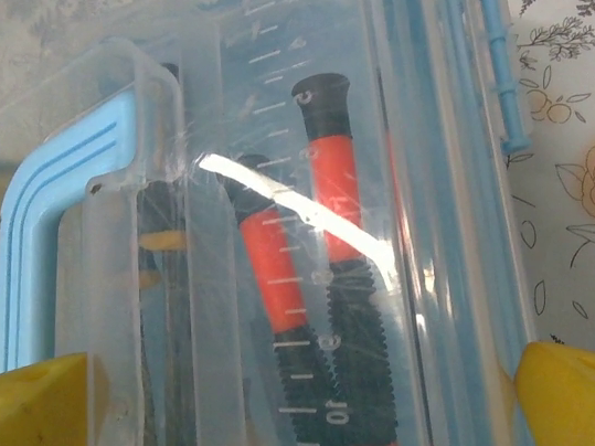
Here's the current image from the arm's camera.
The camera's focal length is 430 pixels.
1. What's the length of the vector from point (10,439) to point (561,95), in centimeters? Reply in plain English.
The real-world distance between point (10,439) and point (561,95) is approximately 19.5 centimeters.
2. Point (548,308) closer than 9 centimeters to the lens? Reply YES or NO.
NO.
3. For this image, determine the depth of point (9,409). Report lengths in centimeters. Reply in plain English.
The distance between the lens and point (9,409) is 7.0 centimeters.
